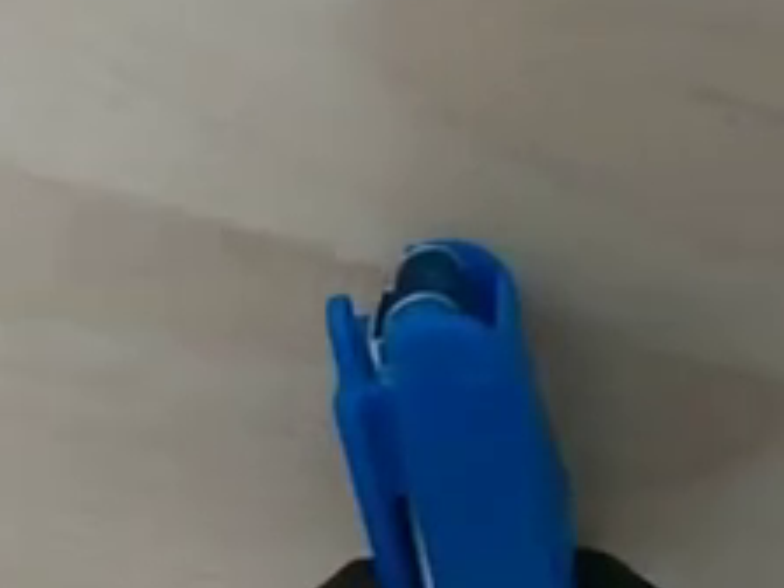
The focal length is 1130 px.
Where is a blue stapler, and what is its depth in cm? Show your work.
Position in the image: (453, 491)
Opposite edges: (358, 506), (559, 457)
Size in the image = sqrt((559 - 358)^2 + (506 - 457)^2) = 207 px
Actual size: about 1.6 cm
Distance from the camera = focal length * actual size / size in the image = 1130 * 1.6 / 207 = 8.7 cm
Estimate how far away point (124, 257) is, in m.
0.11
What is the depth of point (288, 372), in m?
0.11
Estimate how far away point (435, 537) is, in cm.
8.9
